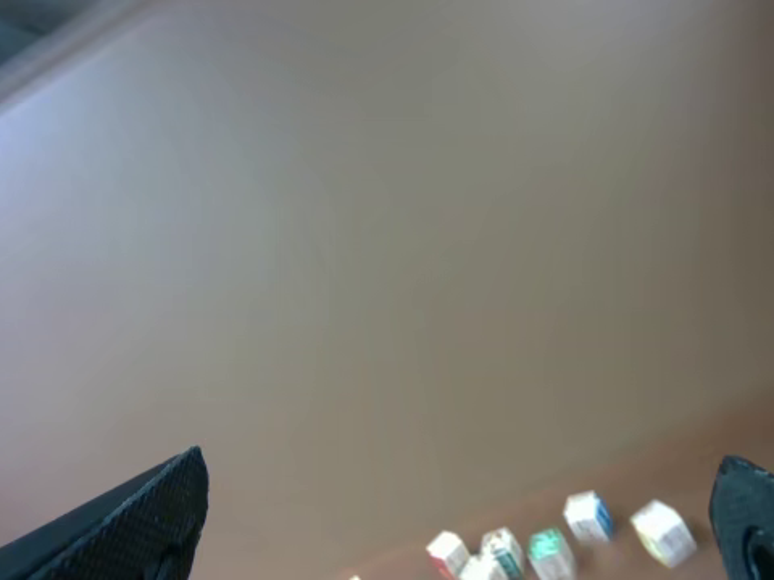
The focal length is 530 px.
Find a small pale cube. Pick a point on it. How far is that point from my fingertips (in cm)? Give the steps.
Where the fingertips would meet: at (458, 480), depth: about 9.5 cm
Small pale cube: at (663, 532), depth: about 42.2 cm
Forward = object depth - fingertip depth = 42.2 - 9.5 = 32.7 cm
Right of the fingertips: about 16.6 cm
Down from the fingertips: about 16.3 cm
Straight-line distance = sqrt(forward^2 + right^2 + down^2) = sqrt(32.7^2 + 16.6^2 + 16.3^2) = 40.1 cm
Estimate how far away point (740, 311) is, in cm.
58.7
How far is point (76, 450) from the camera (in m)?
0.74
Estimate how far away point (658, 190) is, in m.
0.58
